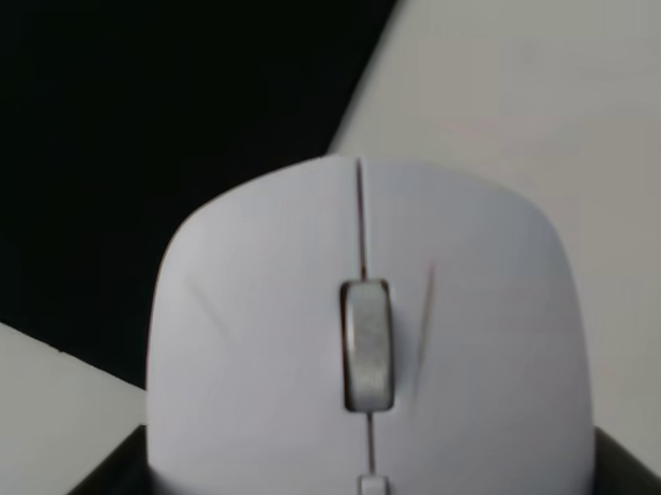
> Range to point [91, 302]? Round it.
28 centimetres
> What's the z-distance of point [365, 374] from the camera? Round it.
9 centimetres
> Has the mouse at [370, 356] got more than 4.8 centimetres of space between it and the camera?
yes
> Range to point [570, 299]? Round it.
9 centimetres
> Compute the depth of point [110, 98] in camera coordinates. Round it.
26 centimetres
